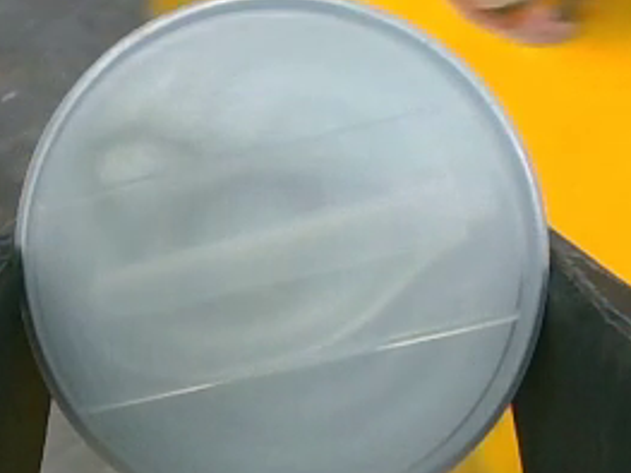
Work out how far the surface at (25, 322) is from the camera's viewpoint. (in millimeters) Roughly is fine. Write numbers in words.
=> one hundred twenty-one millimetres
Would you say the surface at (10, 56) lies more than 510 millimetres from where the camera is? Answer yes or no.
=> yes
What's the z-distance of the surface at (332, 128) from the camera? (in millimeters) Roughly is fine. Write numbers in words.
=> one hundred seventeen millimetres
